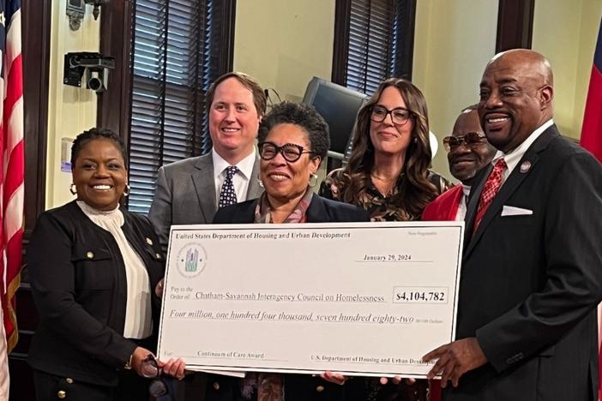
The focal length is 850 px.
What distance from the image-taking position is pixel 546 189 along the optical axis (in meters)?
1.98

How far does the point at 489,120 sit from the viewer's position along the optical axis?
6.92ft

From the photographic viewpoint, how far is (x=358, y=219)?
98.5 inches

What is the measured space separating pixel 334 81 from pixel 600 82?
11.4 ft

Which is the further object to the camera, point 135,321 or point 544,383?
point 135,321

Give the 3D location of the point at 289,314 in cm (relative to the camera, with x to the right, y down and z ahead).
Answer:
(-3, 31, 231)

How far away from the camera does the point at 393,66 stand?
752 cm

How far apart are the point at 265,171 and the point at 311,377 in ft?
1.96

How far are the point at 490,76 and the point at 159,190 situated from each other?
1388 millimetres

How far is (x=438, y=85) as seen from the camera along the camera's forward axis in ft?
25.3

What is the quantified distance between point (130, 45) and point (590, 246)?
3.49m

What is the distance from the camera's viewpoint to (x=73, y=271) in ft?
8.33

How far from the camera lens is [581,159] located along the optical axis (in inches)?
77.7

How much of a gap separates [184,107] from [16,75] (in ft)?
7.50

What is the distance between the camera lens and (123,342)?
97.3 inches

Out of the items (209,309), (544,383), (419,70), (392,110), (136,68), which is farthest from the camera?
(419,70)

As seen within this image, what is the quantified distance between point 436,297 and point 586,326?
1.21 ft

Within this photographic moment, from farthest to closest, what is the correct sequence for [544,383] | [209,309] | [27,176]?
[27,176] → [209,309] → [544,383]

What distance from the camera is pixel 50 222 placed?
8.46 feet

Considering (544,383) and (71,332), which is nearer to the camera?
(544,383)

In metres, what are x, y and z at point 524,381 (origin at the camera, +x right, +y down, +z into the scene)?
(0.52, 0.43, 1.99)

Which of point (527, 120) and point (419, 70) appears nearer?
point (527, 120)

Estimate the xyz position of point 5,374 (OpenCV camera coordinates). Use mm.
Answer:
(-1055, 623, 3018)
